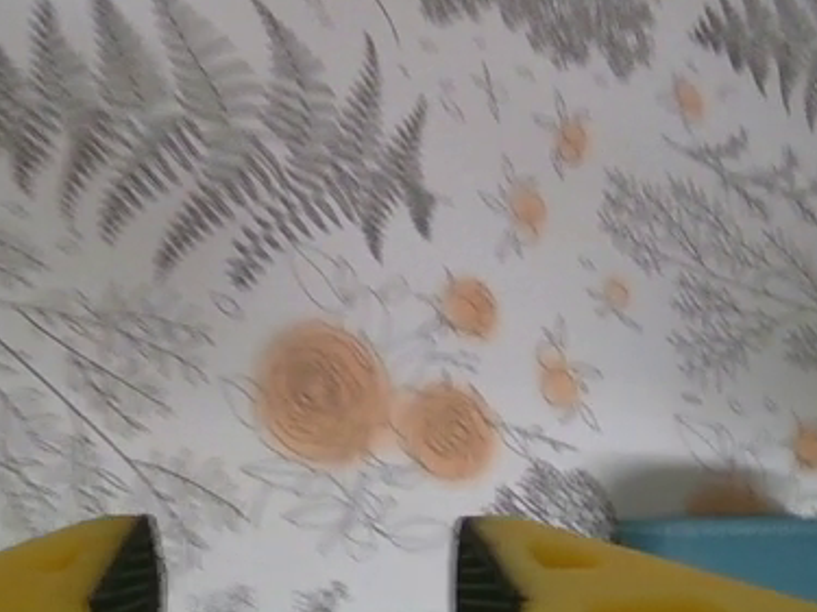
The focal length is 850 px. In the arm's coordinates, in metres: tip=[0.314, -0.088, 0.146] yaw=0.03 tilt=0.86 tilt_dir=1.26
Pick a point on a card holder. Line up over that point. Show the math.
Card holder: at (735, 543)
Spot straight below the gripper: (121, 552)
Error right in the picture ≈ 0.171 m
Error up in the picture ≈ 0.000 m
Picture right, in the arm's axes = (cos(yaw), sin(yaw)) = (cos(0.03), sin(0.03)) = (1.000, 0.030)
Picture up, in the arm's axes = (-sin(yaw), cos(yaw)) = (-0.030, 1.000)
Move = error right × picture right + error up × picture up = 0.171 × (1.000, 0.030) + 0.000 × (-0.030, 1.000) = (0.171, 0.005) m
Target = tip + move = (0.314, -0.088) + (0.171, 0.005) = (0.485, -0.083) m
Distance to move = √(0.171² + 0.005²) = 0.171 m
Lined up already (within 0.02 m)? 0.171 ≥ 0.02, so no
